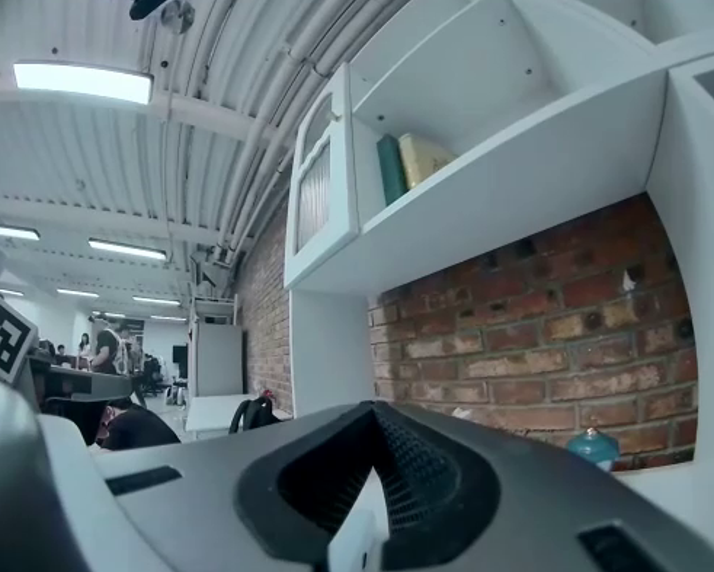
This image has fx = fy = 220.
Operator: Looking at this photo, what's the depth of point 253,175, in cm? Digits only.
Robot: 182.6
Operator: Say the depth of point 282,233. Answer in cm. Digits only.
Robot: 183.4
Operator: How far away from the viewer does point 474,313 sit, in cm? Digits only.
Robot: 47.9
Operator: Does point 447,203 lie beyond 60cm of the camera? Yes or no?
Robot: no
